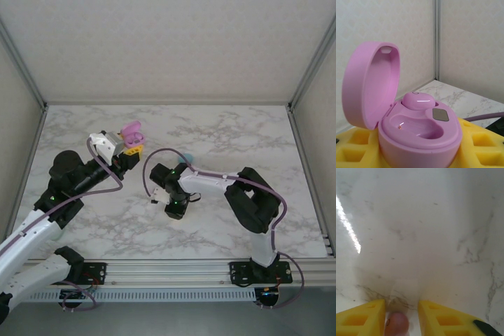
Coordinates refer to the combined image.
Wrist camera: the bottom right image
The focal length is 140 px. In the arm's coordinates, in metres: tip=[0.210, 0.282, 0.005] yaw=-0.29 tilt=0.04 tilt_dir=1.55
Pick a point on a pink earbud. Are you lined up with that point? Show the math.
Pink earbud: at (397, 323)
Where the gripper would land: (402, 305)
Error right in the image ≈ -0.003 m
Error up in the image ≈ -0.008 m
Image right, in the arm's axes = (cos(yaw), sin(yaw)) = (cos(-0.29), sin(-0.29)) = (0.958, -0.286)
Image up, in the arm's axes = (-sin(yaw), cos(yaw)) = (0.286, 0.958)
Move = error right × image right + error up × image up = -0.003 × (0.958, -0.286) + (-0.008) × (0.286, 0.958) = (-0.005, -0.007) m
Goal = tip + move = (0.210, 0.282) + (-0.005, -0.007) = (0.205, 0.275) m
Length of the move = √((-0.005)² + (-0.007)²) = 0.009 m
Lined up (within 0.02 m)? 0.009 < 0.02, so yes
